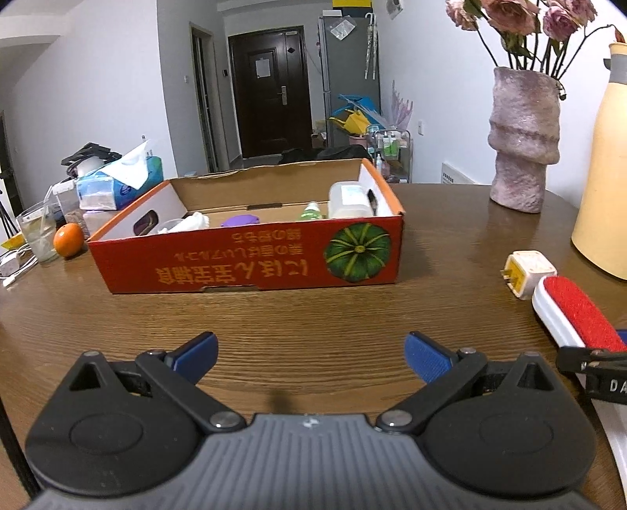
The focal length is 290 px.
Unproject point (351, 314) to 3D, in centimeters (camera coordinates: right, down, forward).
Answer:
(3.3, 4.4, 24.5)

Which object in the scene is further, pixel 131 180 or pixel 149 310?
pixel 131 180

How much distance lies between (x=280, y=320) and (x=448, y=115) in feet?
4.559

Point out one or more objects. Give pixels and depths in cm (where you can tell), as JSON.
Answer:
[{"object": "white bottle", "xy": [349, 200], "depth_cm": 28.5}, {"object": "purple lid", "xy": [239, 221]}, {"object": "brush", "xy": [580, 314]}, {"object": "plug", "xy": [527, 273], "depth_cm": 21.8}, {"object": "orange cardboard box", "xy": [251, 271], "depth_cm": 26.8}, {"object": "glass", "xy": [39, 232]}]

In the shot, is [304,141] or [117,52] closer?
[117,52]

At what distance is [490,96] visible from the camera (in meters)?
0.802

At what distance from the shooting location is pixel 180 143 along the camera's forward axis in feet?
8.377

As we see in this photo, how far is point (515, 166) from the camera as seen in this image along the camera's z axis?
38.3 centimetres

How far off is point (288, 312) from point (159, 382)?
18.3cm

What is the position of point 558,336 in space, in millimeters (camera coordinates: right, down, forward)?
(195, 59, 165)

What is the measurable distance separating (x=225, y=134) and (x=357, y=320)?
163.93 inches

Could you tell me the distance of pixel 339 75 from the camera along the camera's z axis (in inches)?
96.36

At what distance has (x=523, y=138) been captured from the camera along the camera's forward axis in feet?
1.114

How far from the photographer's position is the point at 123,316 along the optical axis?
0.850 feet

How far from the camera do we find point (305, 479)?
42 mm

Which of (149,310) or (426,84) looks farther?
(426,84)

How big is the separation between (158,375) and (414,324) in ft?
0.656

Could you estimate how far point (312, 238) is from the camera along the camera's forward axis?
0.248 meters
